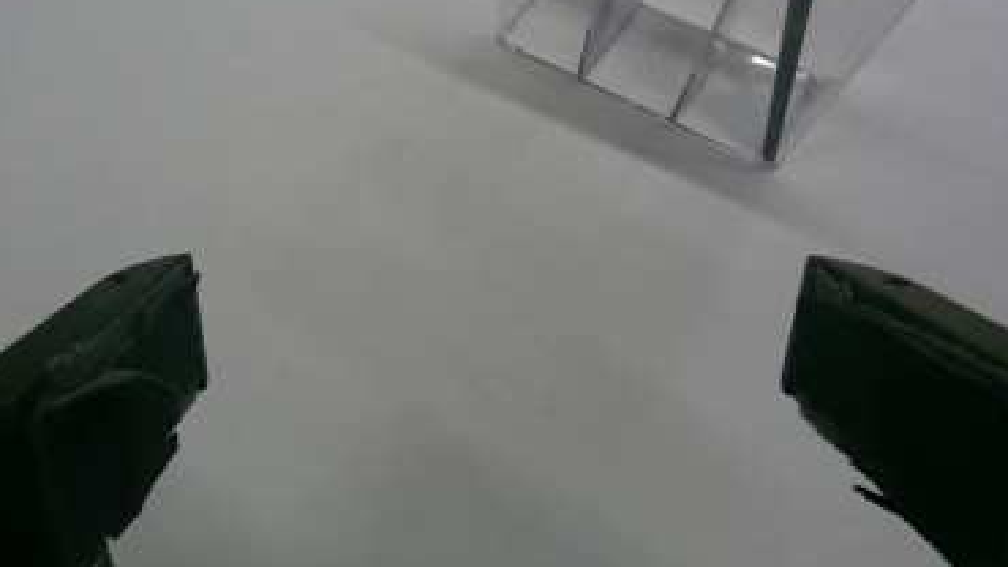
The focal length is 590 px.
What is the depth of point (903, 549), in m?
0.165
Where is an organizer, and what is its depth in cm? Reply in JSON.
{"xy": [717, 20], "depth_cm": 19.1}
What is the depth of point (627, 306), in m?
0.202
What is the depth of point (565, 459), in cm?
17.9
